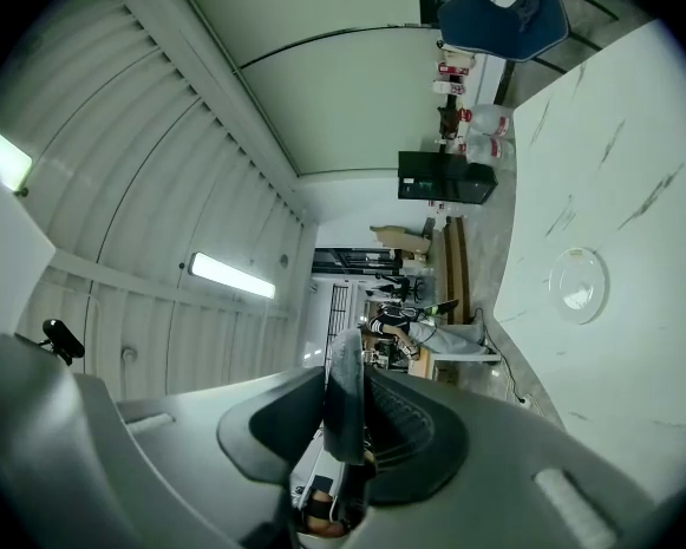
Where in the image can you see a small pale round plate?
[579,283]

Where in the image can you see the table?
(637, 196)

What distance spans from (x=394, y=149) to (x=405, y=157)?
0.510 m

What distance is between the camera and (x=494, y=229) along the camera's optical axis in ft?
5.403

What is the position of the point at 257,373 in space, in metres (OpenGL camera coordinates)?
(-1.309, -1.504, -2.369)

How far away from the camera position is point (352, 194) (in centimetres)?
292.7

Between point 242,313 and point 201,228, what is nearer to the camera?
point 201,228

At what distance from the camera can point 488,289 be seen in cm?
175.4

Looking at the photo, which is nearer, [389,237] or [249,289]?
[249,289]

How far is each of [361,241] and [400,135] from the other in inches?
110.39

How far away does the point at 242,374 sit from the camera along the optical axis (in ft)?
7.043

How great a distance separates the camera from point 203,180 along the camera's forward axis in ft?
4.979

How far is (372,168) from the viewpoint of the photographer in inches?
99.35

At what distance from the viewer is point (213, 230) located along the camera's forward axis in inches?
68.25

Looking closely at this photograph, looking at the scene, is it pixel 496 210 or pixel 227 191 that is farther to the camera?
pixel 227 191

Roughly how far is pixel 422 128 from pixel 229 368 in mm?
3892

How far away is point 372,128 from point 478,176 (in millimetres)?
1393

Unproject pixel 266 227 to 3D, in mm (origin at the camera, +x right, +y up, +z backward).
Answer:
(-1208, 748, -2665)

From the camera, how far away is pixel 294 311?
3384 millimetres
